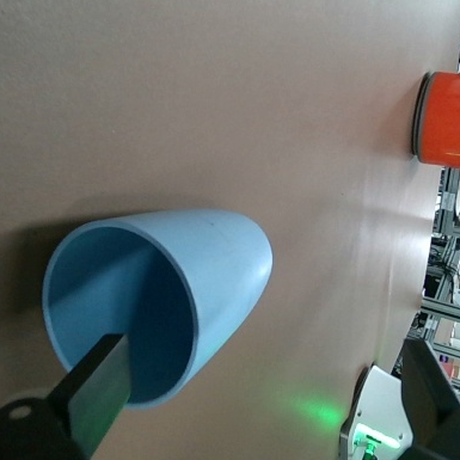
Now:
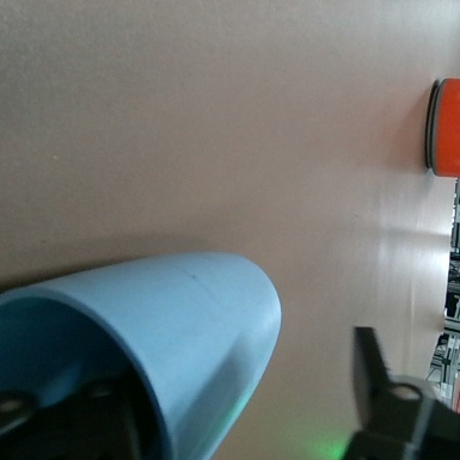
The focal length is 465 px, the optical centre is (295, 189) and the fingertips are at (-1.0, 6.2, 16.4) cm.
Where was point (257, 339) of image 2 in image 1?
[254, 274]
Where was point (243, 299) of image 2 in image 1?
[246, 243]
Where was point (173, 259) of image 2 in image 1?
[196, 212]
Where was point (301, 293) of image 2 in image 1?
[288, 255]
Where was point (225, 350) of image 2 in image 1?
[235, 277]
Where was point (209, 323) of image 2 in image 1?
[224, 255]
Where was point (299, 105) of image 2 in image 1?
[297, 93]
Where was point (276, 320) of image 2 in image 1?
[268, 268]
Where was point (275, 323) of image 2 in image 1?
[267, 269]
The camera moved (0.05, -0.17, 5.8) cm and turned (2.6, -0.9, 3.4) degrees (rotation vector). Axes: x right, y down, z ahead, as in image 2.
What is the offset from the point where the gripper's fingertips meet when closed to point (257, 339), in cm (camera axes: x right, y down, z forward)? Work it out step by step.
Match in image 1: (254, 274)
Lens distortion: small
Corrected for the turn = (254, 274) rotated by (-2.6, 0.9, -3.4) degrees = (267, 298)
Disparity in y = 298 − 339 = -41 px
Pixels from centre = 298 − 189 = 109 px
Depth = (focal length × move down − pixels from centre × move ahead) ÷ disparity = (465 × (-0.17) − 109 × 5.8) ÷ (-41) = (-79.05 − 632.2) ÷ (-41) = -711.25 ÷ (-41) = 17.3 cm
Right of the camera = (x − centre x) × depth ÷ focal length = (257 − 295) × 17.3 ÷ 465 = -1.4 cm
Down from the camera = (y − centre y) × depth ÷ focal length = (339 − 189) × 17.3 ÷ 465 = 5.6 cm
From the fingertips = (right, down, depth) − fingertips = (-1.4, 5.6, 17.3) − (-1.0, 6.2, 16.4) = (-0.4, -0.6, 0.9) cm
Would closing now pinch that exact spot? maybe
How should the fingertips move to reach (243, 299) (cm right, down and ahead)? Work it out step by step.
Match in image 1: (246, 243)
Lens distortion: small
Corrected for the turn = (246, 243) rotated by (-2.6, 0.9, -3.4) degrees = (257, 267)
Disparity in y = 267 − 299 = -32 px
Pixels from centre = 267 − 189 = 78 px
Depth = (focal length × move down − pixels from centre × move ahead) ÷ disparity = (465 × (-0.17) − 78 × 5.8) ÷ (-32) = (-79.05 − 452.4) ÷ (-32) = -531.45 ÷ (-32) = 16.6 cm
Right of the camera = (x − centre x) × depth ÷ focal length = (243 − 295) × 16.6 ÷ 465 = -1.9 cm
Down from the camera = (y − centre y) × depth ÷ focal length = (299 − 189) × 16.6 ÷ 465 = 3.9 cm
From the fingertips = (right, down, depth) − fingertips = (-1.9, 3.9, 16.6) − (-1.0, 6.2, 16.4) = (-0.9, -2.3, 0.2) cm
Would closing now pinch that exact spot? no
